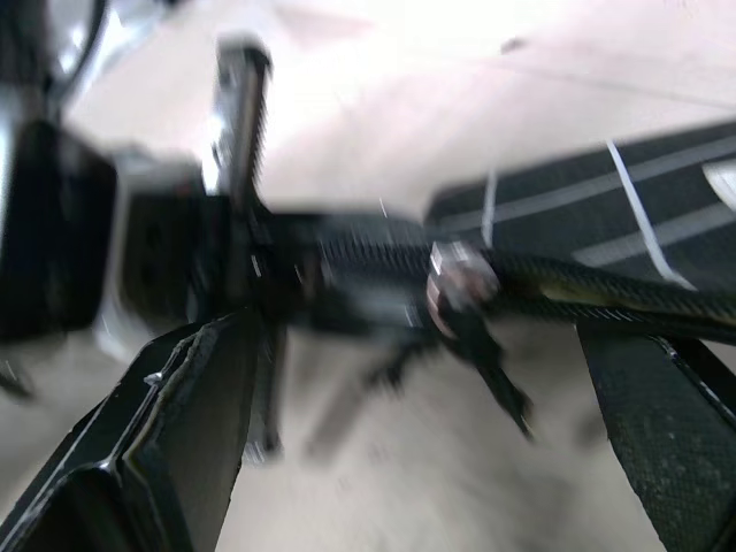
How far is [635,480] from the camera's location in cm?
7.5

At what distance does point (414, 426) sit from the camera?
0.501 feet

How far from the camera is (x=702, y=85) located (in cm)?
17.8

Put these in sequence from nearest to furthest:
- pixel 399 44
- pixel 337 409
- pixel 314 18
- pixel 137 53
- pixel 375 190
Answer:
pixel 337 409
pixel 375 190
pixel 399 44
pixel 314 18
pixel 137 53

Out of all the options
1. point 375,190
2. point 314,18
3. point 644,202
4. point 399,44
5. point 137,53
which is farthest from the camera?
point 137,53

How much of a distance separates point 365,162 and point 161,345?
17.8cm

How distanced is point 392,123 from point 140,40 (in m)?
0.392

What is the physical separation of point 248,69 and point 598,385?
0.375ft

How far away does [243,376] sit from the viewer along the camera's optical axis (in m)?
0.087

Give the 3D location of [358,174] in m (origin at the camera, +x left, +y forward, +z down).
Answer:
(0.002, 0.229, -0.052)

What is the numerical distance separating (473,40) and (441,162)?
0.301 ft

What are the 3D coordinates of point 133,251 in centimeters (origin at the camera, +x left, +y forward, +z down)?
(6.0, 11.8, -0.7)

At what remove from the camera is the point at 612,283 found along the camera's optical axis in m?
0.072

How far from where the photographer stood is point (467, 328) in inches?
3.00

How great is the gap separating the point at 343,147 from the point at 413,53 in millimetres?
77

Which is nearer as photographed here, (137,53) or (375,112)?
(375,112)

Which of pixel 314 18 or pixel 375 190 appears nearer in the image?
pixel 375 190

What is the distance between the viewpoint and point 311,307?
0.108 metres

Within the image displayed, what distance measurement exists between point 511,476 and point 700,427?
0.257 ft

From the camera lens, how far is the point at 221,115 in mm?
124

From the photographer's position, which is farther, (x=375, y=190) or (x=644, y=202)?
(x=375, y=190)

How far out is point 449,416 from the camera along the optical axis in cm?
14.8

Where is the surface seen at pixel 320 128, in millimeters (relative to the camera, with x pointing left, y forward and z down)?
(25, 264, -86)
